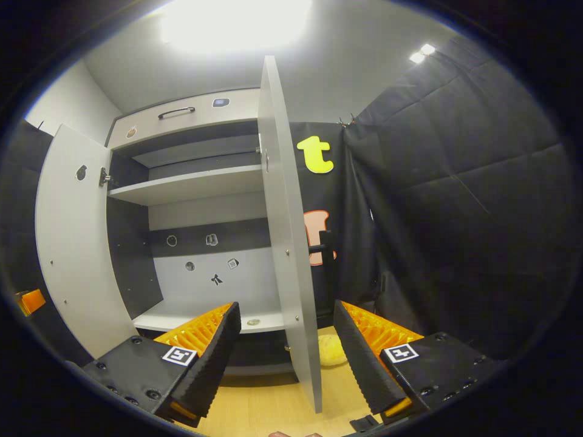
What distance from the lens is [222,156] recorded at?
0.669 meters

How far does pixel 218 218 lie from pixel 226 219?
3.1 centimetres

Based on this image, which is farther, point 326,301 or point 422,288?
point 326,301

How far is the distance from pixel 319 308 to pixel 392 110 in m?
1.211

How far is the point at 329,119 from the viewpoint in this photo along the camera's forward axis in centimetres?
119.3

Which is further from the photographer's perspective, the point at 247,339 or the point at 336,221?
the point at 336,221

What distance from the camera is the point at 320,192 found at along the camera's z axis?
1042mm

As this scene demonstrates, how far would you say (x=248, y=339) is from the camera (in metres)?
0.643

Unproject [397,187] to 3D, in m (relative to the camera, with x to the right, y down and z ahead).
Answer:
(0.478, -0.162, 0.774)

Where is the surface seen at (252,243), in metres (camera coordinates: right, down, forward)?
(-0.141, 0.102, 0.697)

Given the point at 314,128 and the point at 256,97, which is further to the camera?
the point at 314,128

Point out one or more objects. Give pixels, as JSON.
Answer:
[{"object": "table", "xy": [260, 409]}]

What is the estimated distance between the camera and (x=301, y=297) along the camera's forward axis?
16.4 cm

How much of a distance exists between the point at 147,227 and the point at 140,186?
0.302 m

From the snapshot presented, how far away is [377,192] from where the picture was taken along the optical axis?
0.937 meters

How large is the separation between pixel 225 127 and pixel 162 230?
20.43 inches

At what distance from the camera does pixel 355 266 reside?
993 millimetres

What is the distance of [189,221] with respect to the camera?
26.09 inches
